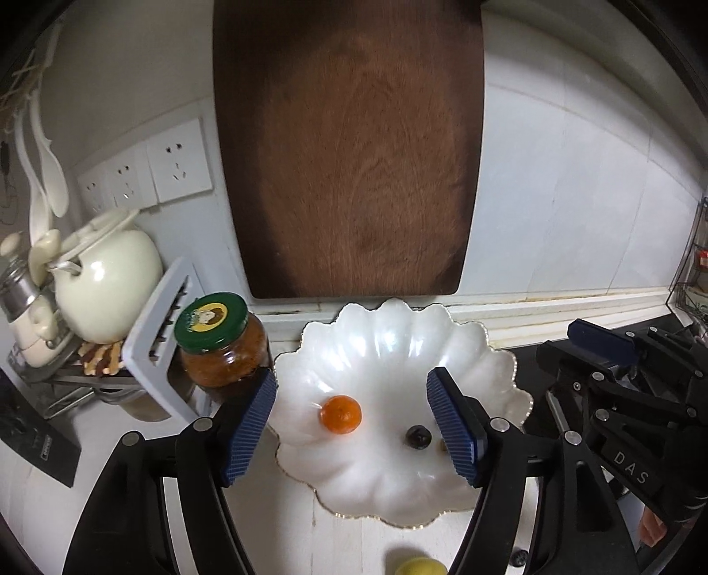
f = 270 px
Asked to hand over the left-hand one of the two as seen in the picture, which would you give, the green-lidded jar or the dark round fruit at column 418, row 437?
the green-lidded jar

When pixel columns are numbered from the left, which object has the smaller column index, the green-lidded jar or the orange mandarin at column 341, row 414?
the green-lidded jar

